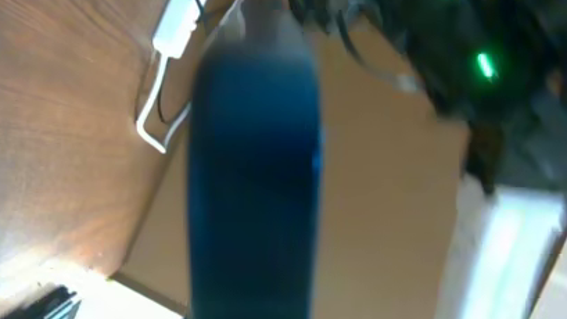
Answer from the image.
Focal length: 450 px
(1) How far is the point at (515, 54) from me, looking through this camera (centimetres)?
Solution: Its depth is about 30.6 centimetres.
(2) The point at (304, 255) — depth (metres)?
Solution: Its depth is about 0.051 metres.
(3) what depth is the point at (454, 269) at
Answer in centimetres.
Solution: 36.0 centimetres, roughly.
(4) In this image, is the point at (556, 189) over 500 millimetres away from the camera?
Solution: Nope
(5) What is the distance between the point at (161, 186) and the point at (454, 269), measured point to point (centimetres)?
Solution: roughly 67.5 centimetres
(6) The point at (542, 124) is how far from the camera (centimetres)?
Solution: It's roughly 30.2 centimetres from the lens.
